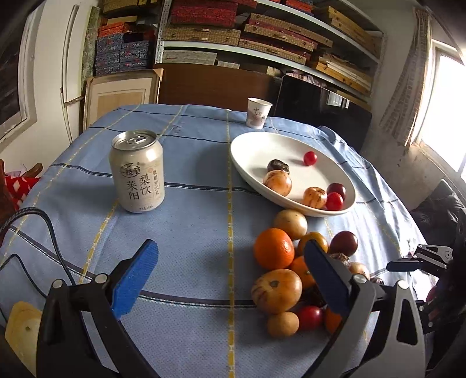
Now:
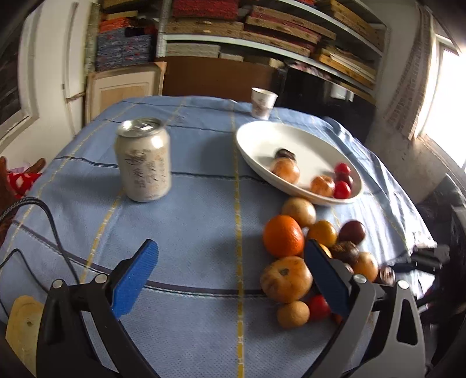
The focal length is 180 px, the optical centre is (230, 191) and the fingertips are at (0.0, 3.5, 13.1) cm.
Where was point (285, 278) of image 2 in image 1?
[274, 290]
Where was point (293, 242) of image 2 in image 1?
[283, 254]
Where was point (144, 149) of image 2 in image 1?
[139, 162]
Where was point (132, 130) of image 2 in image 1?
[127, 142]
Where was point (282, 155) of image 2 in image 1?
[275, 167]
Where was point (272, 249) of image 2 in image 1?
[263, 262]
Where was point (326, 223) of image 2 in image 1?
[317, 235]
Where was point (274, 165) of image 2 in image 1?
[266, 177]
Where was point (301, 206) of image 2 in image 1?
[293, 219]
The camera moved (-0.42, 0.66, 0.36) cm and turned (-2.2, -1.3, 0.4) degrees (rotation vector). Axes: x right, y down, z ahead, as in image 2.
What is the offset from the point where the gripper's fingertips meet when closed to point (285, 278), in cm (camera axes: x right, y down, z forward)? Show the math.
Same point in image 1: (274, 290)
Lens distortion: too large to triangulate
Depth ~ 13.3 cm
Right of the camera ~ 4.6 cm
Down from the camera ~ 7.3 cm
Offset = (right, down, depth) - fingertips = (4.6, 7.3, 13.3) - (0.0, 3.5, 13.1) = (4.6, 3.8, 0.2) cm
Between the fingers? no
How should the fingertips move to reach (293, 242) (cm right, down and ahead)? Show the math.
Same point in image 1: (283, 254)
Lens distortion: small
With the camera's turn undone = (283, 254) rotated by (2.2, 1.3, -0.4) degrees = (287, 246)
Disparity in x = 287 - 293 = -6 px, too small to triangulate
Depth ~ 15.9 cm
Right of the camera ~ 6.0 cm
Down from the camera ~ 4.8 cm
Offset = (right, down, depth) - fingertips = (6.0, 4.8, 15.9) - (0.0, 3.5, 13.1) = (6.0, 1.3, 2.8) cm
Between the fingers? no
